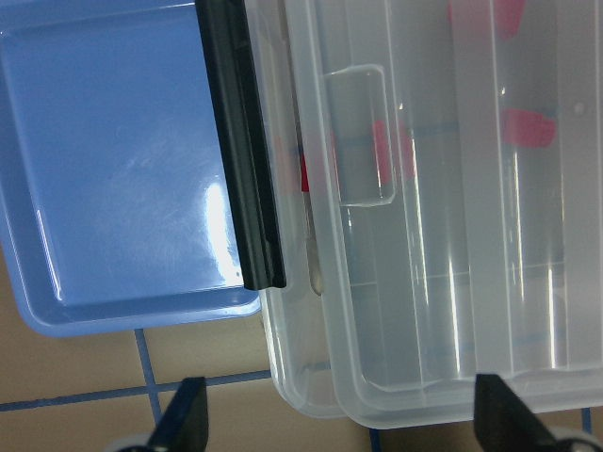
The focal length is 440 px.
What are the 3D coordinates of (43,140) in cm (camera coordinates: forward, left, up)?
(43.6, 26.0, 8.7)

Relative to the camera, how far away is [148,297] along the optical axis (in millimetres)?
465

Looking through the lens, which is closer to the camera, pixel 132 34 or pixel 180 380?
pixel 132 34

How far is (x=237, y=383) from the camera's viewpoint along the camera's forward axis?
1.587 feet

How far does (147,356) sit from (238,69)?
1.157 ft

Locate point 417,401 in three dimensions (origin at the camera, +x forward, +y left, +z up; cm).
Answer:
(30.3, -7.9, -12.1)

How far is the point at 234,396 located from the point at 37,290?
0.235 meters

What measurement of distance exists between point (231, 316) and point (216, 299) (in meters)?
0.026

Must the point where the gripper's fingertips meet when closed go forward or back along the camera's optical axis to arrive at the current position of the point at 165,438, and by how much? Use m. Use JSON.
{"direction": "back", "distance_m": 0.049}

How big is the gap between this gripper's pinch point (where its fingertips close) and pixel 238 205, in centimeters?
13.8

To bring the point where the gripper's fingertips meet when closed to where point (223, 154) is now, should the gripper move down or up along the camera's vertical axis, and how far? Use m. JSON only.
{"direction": "up", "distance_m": 0.101}

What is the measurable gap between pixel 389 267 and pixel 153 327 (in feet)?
0.822

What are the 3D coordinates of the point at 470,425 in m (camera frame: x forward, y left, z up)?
(0.487, -0.186, -0.220)

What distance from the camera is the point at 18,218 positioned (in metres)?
0.432

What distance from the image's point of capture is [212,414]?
0.491 metres

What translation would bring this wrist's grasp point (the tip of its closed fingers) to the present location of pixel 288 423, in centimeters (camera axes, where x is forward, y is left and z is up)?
(33.2, 3.0, -16.3)

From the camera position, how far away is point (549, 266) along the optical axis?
45.3 centimetres

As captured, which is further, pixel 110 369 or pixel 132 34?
pixel 110 369

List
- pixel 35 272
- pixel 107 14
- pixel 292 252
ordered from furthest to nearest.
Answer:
pixel 35 272 > pixel 107 14 > pixel 292 252

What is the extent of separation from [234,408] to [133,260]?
0.651 feet

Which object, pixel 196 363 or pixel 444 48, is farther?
pixel 196 363

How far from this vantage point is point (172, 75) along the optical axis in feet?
1.393

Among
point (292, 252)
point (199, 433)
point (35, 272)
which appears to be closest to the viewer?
point (199, 433)

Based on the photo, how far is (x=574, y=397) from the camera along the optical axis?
0.302 m

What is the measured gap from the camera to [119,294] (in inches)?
18.32

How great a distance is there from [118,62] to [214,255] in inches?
8.29

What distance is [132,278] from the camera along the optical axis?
0.462 meters
